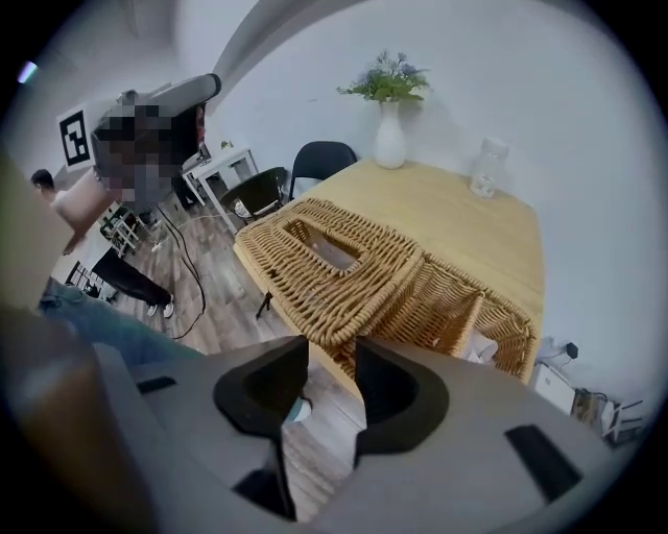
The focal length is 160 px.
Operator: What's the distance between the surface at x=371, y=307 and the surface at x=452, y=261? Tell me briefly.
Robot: Roughly 8.2 inches in a straight line.
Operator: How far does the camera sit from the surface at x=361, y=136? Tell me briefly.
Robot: 20.6 inches or so.
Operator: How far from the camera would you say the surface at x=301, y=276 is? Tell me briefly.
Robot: Close to 5.2 inches.
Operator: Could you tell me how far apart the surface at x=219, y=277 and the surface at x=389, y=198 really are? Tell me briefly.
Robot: Roughly 58.7 inches.
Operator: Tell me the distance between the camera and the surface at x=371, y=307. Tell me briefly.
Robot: 4.4 inches or so.
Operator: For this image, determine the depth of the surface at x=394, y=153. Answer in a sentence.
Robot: It's about 16.1 inches away.
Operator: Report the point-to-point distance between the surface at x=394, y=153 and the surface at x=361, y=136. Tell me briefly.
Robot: Approximately 8.7 inches.
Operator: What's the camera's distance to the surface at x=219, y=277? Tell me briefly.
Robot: Approximately 48.8 inches.
